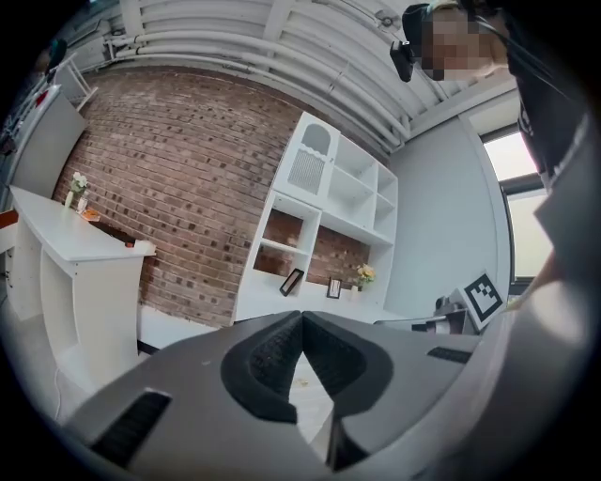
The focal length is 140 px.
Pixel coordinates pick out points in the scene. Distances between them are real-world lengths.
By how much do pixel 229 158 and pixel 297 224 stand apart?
26.71 inches

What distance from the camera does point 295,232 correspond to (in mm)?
1006

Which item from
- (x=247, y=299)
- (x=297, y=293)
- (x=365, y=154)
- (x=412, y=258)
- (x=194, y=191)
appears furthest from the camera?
(x=412, y=258)

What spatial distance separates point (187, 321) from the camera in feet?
2.242

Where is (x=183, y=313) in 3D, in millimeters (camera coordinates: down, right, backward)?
(473, -734, -685)

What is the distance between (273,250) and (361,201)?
0.760 metres

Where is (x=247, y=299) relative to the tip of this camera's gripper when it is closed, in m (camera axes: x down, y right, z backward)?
(0.173, -0.204, -0.378)

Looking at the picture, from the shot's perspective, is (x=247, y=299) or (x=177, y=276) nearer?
(x=247, y=299)

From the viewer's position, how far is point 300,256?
79.7 cm

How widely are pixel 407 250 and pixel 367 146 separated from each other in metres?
1.298

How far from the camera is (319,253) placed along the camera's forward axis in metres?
1.082

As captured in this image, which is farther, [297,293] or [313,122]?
[313,122]

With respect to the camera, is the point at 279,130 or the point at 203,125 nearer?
the point at 203,125

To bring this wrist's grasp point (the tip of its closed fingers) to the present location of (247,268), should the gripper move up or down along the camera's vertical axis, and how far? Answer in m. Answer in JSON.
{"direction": "down", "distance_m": 0.077}

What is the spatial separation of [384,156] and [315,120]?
4.434ft

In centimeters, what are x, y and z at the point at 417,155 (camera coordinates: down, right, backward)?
(-97.9, 137.9, -123.7)

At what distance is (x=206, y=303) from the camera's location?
0.751 metres

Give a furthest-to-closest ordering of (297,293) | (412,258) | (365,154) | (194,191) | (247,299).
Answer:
(412,258), (365,154), (194,191), (297,293), (247,299)

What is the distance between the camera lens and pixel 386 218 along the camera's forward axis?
1090mm

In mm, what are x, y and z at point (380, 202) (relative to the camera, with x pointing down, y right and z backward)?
(-290, 645, -1024)

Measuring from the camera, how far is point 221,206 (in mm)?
831

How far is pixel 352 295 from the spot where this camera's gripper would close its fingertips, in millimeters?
1019

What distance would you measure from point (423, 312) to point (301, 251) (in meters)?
1.173

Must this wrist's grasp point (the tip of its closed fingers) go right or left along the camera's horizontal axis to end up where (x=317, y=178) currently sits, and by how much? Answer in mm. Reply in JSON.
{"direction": "right", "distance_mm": 92}

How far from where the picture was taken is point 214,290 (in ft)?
2.560

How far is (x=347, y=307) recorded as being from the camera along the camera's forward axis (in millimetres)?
796

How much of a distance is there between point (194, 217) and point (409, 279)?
1.765 meters
